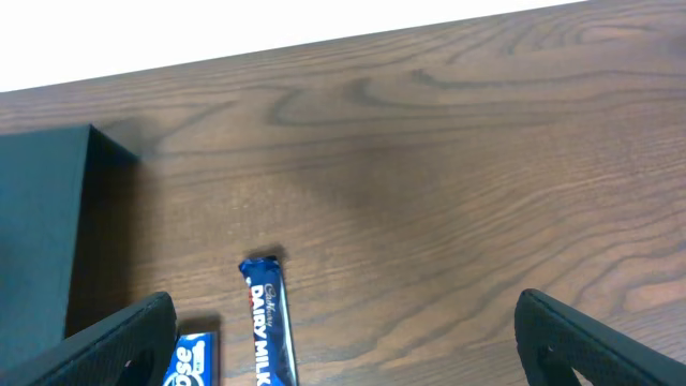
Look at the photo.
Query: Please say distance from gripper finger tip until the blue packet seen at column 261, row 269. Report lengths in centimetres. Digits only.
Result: 21.2
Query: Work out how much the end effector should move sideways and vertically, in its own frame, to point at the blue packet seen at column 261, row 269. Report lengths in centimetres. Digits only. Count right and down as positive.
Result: (-6.8, 11.1)
